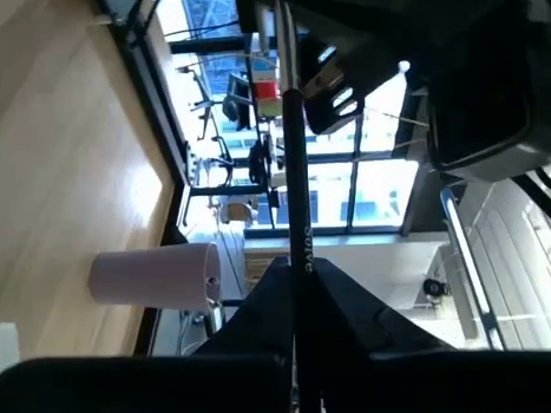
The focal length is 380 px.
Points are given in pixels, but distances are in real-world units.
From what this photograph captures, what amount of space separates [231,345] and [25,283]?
32.8 centimetres

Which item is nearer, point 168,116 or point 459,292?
point 168,116

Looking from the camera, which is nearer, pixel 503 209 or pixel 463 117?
pixel 463 117

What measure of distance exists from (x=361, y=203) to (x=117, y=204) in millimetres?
4348

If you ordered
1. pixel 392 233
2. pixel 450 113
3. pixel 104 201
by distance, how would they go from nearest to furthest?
pixel 450 113
pixel 104 201
pixel 392 233

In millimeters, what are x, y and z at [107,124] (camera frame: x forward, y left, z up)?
(459, 204, 100)

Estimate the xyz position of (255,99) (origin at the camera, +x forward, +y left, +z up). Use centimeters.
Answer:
(234.1, 12.4, 65.4)

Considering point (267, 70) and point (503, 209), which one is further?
point (503, 209)

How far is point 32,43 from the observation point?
13.03 inches

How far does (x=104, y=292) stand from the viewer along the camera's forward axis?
409 millimetres

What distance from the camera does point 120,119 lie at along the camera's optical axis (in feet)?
1.61

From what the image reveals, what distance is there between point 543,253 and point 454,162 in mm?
3921

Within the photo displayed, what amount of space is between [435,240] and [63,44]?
15.982ft

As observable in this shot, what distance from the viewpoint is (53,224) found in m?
0.35

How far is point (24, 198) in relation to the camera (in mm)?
315

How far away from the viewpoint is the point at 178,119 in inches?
26.58

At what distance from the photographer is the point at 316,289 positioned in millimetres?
85

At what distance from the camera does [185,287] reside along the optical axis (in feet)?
1.29

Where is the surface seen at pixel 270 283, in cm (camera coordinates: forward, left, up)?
(8.5, 0.1, -1.7)

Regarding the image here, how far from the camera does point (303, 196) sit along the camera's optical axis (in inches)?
4.00

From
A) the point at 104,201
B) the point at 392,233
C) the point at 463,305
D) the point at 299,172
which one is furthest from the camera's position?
the point at 392,233

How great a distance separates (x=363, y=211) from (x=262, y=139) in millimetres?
2420

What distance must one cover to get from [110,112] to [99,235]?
0.502 feet
